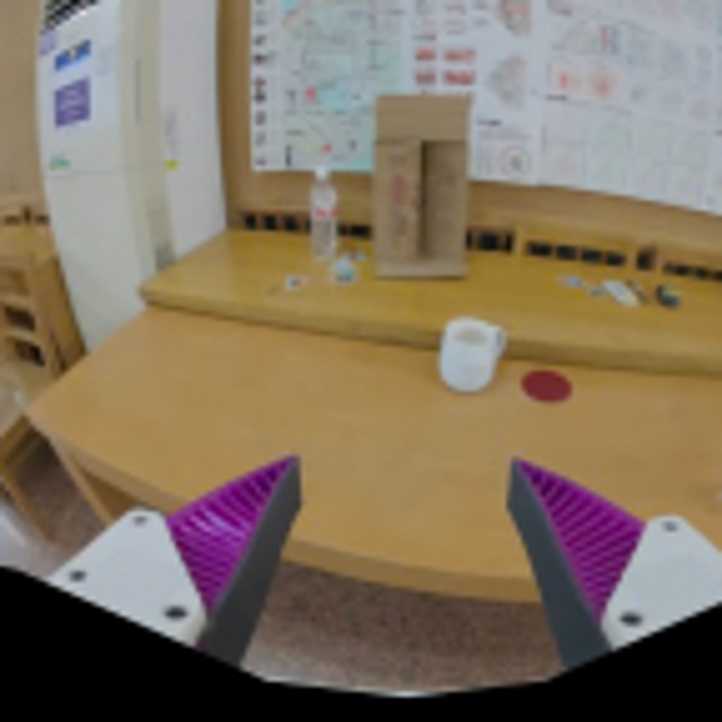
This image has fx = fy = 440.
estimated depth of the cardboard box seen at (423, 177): 970 millimetres
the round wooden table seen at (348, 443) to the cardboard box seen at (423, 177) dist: 668 millimetres
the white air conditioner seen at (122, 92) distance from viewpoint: 779 millimetres
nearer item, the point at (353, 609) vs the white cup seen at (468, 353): the white cup seen at (468, 353)
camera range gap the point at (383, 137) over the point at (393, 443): 261 millimetres
